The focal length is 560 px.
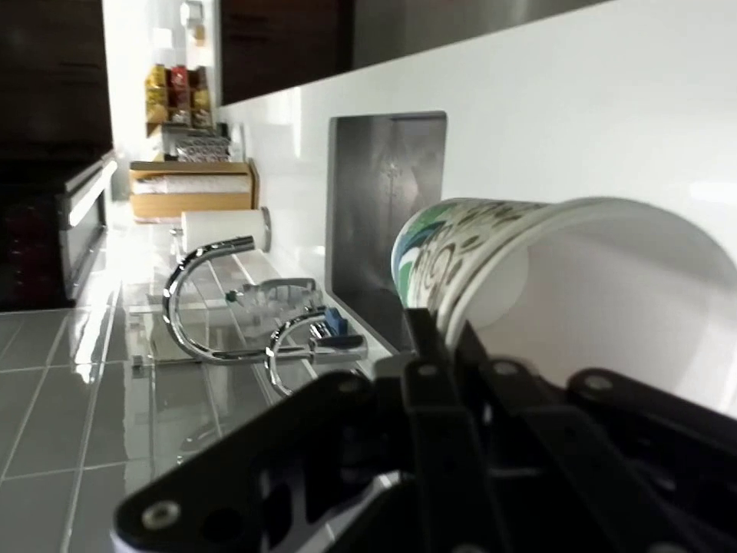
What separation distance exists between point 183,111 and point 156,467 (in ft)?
10.363

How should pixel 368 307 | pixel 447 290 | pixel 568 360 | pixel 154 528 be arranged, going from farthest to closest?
pixel 368 307, pixel 568 360, pixel 447 290, pixel 154 528

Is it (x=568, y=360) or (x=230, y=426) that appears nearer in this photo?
(x=568, y=360)

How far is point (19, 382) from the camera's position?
1.051 metres

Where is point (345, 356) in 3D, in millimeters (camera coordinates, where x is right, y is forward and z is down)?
(-48, 1160, 166)

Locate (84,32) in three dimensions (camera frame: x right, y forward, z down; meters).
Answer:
(-1.725, 3.344, -1.484)

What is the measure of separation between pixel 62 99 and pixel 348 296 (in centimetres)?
298.3

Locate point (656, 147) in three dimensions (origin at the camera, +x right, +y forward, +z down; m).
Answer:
(0.233, 0.474, -0.104)

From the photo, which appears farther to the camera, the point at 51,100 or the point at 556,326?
the point at 51,100

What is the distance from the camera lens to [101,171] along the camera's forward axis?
244.5cm

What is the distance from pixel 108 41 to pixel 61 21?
0.902 ft

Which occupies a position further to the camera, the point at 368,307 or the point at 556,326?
the point at 368,307

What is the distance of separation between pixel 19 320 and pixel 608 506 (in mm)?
1598

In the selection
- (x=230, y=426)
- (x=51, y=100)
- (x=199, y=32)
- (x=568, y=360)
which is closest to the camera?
(x=568, y=360)

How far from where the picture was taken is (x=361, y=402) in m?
0.118

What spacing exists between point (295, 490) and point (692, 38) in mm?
474

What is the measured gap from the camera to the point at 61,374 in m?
1.092

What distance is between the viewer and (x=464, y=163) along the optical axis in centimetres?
75.5

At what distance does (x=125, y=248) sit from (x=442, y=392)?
237.6 centimetres

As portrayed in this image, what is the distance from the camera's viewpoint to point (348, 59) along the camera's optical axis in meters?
3.493

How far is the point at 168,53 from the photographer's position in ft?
11.926

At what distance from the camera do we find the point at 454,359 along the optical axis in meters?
0.143

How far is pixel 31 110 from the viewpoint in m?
3.312
